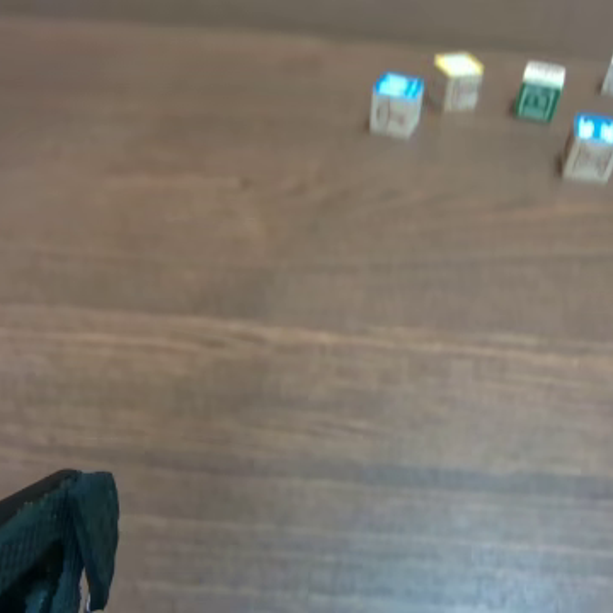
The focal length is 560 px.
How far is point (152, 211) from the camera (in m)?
0.32
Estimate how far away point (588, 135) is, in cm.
35.0
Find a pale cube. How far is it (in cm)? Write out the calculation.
Position in the image: (591, 154)
Edges: (582, 179), (603, 116)
Span in the image = sqrt((603 - 582)**2 + (179 - 116)**2) = 66 px
Real span ~ 4.2 cm
Distance from the camera = focal length * real span / span in the image = 560 * 4.2 / 66 = 35.6 cm
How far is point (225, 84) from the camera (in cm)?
44.1
